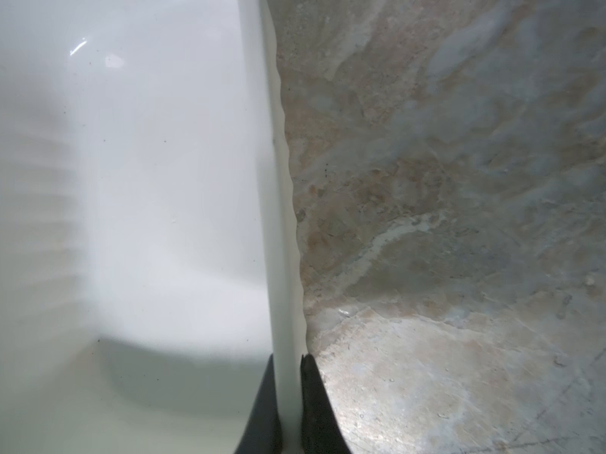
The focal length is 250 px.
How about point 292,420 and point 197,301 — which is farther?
point 197,301

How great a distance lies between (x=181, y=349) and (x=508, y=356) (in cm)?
16.5

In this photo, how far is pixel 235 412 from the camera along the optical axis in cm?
14.3

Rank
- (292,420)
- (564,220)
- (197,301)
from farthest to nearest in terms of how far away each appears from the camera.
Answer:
(197,301) > (564,220) > (292,420)

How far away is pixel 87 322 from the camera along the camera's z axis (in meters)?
0.155

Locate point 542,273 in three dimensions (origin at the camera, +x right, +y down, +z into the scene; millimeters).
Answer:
(101, 19, 115)

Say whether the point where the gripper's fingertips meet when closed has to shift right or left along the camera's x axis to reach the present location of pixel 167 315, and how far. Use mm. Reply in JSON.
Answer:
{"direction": "left", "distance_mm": 75}

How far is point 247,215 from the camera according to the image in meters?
0.136

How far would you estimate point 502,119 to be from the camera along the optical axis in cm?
11.6

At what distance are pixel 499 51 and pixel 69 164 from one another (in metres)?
0.235

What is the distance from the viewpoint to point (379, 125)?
0.124m

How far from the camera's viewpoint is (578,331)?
114 mm

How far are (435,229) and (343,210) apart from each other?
42 millimetres

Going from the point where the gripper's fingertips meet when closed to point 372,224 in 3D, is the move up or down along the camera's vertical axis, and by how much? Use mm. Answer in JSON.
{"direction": "up", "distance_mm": 51}

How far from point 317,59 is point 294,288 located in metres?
0.108

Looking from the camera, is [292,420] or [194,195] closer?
[292,420]

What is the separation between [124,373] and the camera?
0.508 ft

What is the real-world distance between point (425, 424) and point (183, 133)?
18.3 cm

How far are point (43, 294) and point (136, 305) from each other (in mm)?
60

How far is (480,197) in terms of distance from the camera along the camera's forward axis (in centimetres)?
11.8

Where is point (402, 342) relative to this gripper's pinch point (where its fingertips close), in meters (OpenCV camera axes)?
(0.053, 0.001, 0.030)

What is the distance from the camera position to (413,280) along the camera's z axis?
12.4 centimetres

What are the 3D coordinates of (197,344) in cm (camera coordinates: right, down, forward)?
(-6.2, 6.4, 14.5)

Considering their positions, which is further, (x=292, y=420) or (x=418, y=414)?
(x=418, y=414)

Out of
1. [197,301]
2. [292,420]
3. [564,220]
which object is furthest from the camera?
[197,301]

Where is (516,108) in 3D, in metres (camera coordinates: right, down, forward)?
(0.091, -0.047, 0.115)

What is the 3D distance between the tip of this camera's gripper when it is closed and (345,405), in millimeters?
56
